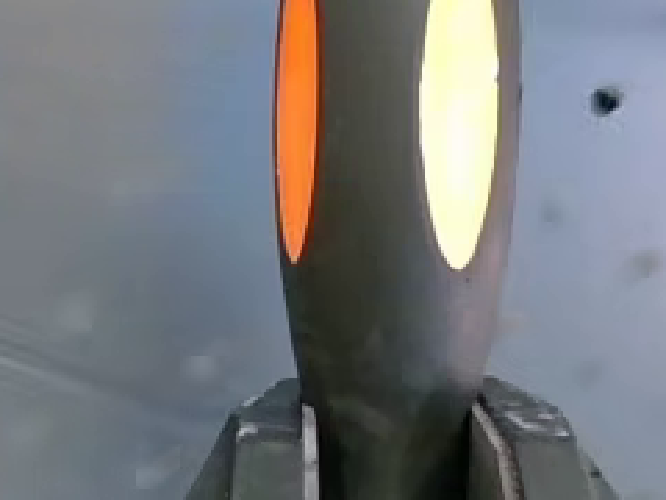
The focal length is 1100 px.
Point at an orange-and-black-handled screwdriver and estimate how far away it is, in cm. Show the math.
Location: (395, 162)
Edge pixels: (278, 230), (509, 230)
Size in pixels = 509 − 278 = 231 px
True size ≈ 2.4 cm
Depth = focal length × true size ÷ size in pixels = 1100 × 2.4 ÷ 231 = 11.4 cm
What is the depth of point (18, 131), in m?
0.17
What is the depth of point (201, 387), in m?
0.20
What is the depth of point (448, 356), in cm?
11.2
